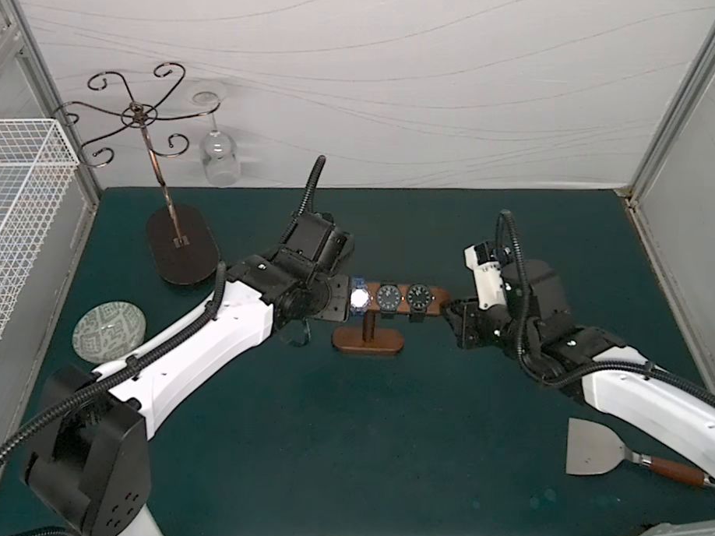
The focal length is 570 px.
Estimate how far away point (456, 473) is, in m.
0.864
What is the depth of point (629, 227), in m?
1.198
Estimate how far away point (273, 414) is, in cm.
92.1
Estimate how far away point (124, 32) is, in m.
0.994
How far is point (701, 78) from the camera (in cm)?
102.9
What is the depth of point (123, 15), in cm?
95.7
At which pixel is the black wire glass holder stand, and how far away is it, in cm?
(177, 233), 111.3 cm
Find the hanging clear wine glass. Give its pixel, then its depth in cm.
(219, 150), 99.2 cm
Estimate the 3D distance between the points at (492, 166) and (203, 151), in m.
0.598
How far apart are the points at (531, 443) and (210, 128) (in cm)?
73.1
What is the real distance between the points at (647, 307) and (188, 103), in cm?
92.0
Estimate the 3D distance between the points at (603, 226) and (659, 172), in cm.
16.8
